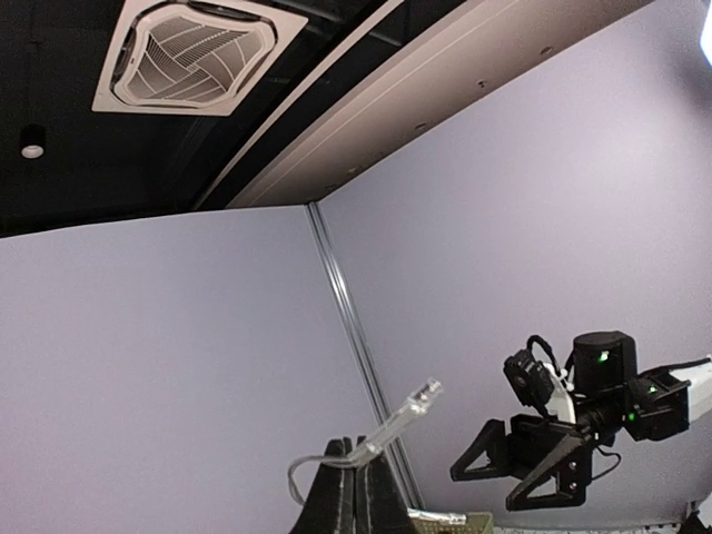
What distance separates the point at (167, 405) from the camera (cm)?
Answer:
The depth is 63.9 centimeters.
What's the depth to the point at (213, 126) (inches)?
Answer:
Close to 114.3 inches.
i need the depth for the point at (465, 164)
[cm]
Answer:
I'd say 73.3 centimeters.
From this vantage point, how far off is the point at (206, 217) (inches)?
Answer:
I'd estimate 32.2 inches.
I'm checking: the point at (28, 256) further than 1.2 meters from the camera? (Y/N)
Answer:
N
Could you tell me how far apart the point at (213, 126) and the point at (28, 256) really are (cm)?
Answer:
The distance is about 269.2 centimeters.
